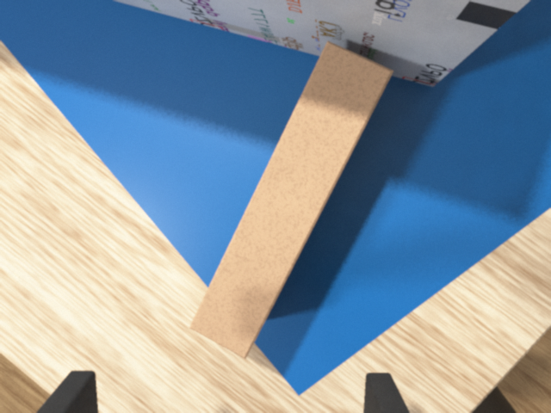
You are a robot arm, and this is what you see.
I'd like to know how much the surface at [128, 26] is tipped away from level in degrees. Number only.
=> 0
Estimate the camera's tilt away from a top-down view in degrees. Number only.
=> 10
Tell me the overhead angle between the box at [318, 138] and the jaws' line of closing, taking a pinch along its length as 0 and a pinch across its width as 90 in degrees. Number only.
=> 65
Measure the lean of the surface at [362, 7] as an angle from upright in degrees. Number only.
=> 0
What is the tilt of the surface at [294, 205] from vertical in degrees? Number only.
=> 90
